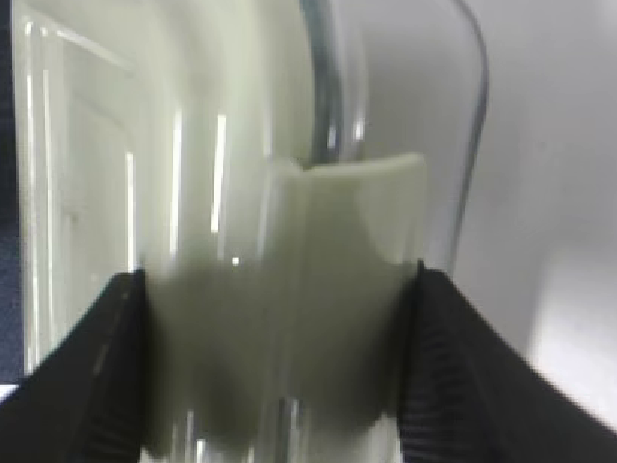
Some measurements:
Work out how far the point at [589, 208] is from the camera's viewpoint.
Maybe 127 millimeters.
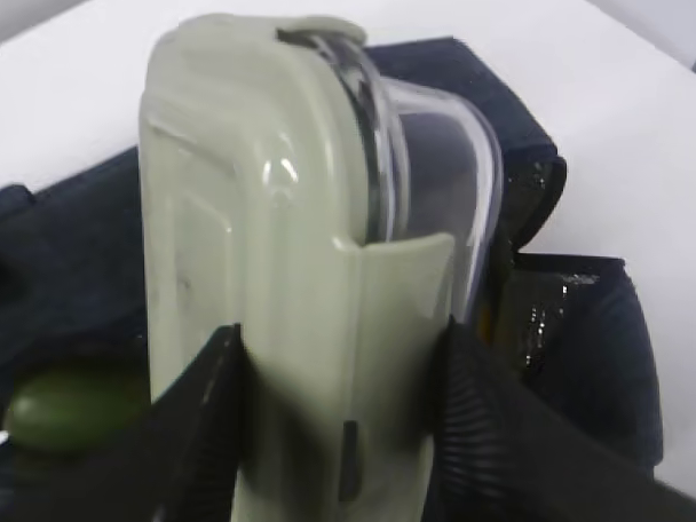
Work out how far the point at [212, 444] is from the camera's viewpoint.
Maybe 82 millimeters.
